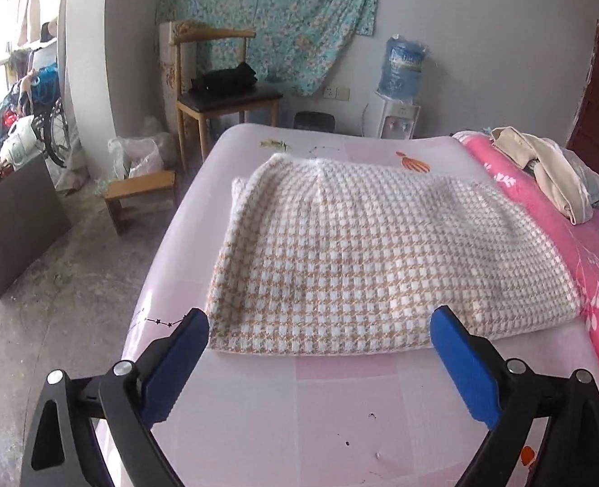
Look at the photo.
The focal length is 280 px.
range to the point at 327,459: 0.160m
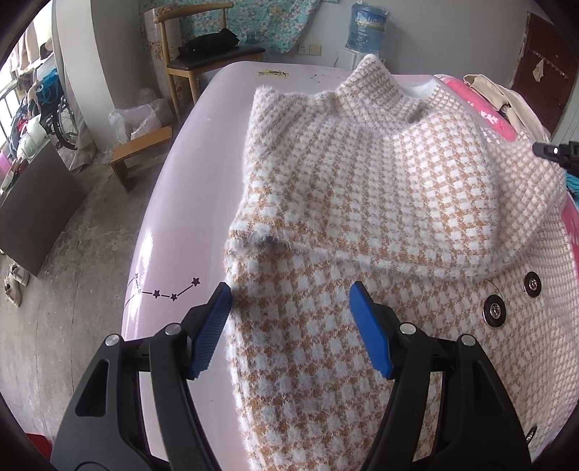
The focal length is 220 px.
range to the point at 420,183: 0.169m
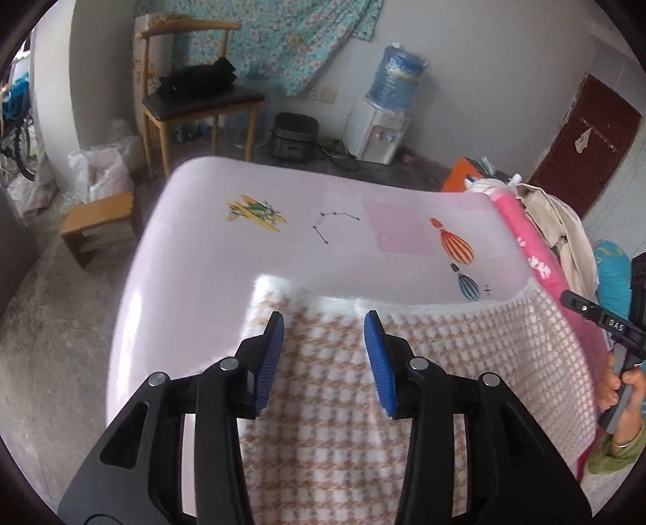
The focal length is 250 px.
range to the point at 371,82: 1.188m
